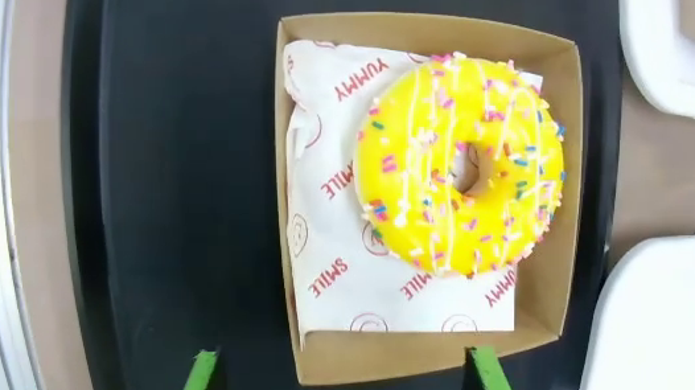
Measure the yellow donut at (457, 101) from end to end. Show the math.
Real size ≈ 8.5 cm
Edge pixels: (459, 53), (459, 273)
Size in pixels = 273 − 53 = 220 px
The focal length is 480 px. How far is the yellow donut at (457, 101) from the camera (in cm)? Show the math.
Depth = focal length × real size / size in pixels = 480 × 8.5 / 220 = 18.5 cm
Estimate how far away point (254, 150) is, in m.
0.19
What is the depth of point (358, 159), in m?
0.18
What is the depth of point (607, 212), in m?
0.24
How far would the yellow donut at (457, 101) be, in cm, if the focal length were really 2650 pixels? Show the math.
Depth = focal length × real size / size in pixels = 2650 × 8.5 / 220 = 102.4 cm
